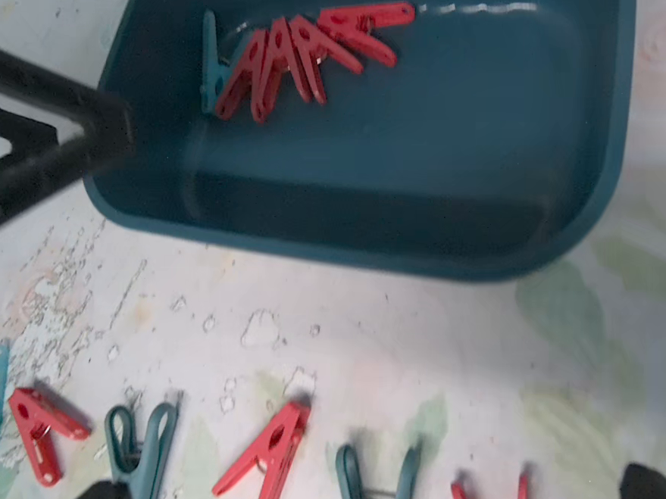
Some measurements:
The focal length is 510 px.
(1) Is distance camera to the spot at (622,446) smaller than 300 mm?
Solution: yes
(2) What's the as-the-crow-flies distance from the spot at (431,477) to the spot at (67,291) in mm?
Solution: approx. 243 mm
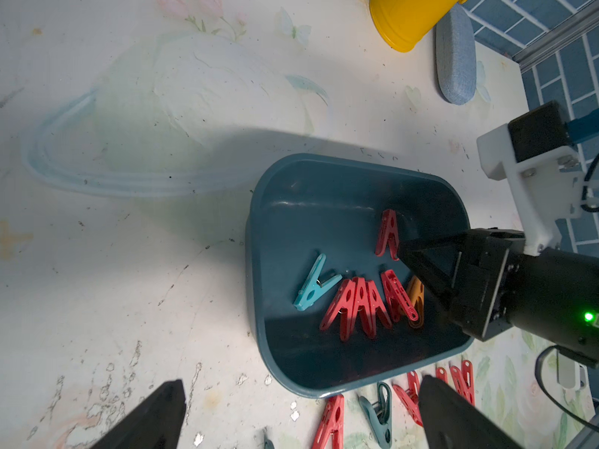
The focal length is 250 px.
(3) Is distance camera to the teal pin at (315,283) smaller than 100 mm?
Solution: no
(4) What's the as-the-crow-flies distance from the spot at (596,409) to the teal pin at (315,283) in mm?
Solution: approx. 704 mm
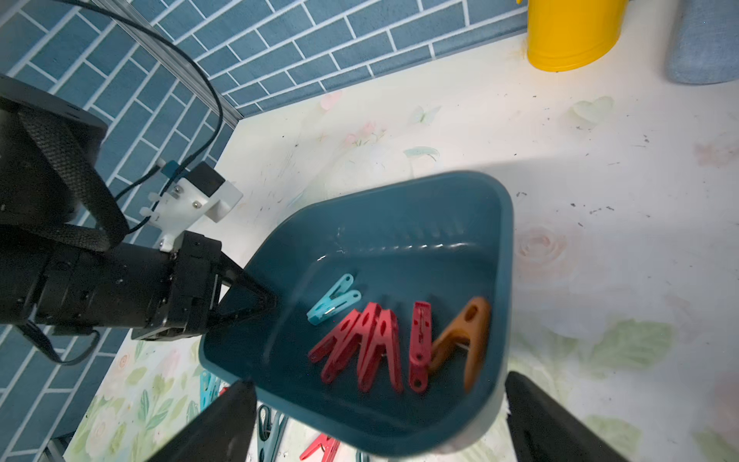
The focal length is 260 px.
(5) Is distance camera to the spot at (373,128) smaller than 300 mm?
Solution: no
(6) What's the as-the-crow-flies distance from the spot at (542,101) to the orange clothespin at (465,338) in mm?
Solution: approx. 287 mm
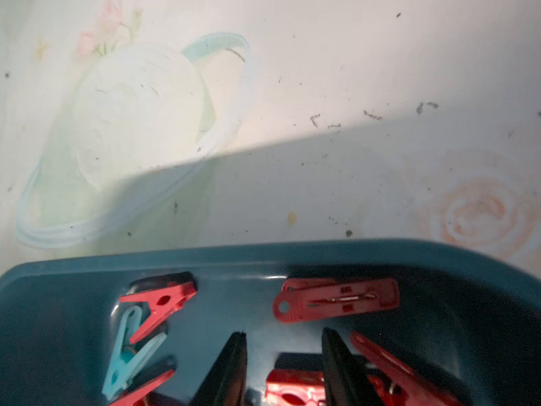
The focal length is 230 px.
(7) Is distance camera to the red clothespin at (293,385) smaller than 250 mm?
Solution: yes
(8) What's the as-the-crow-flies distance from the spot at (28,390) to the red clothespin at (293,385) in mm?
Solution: approx. 151 mm
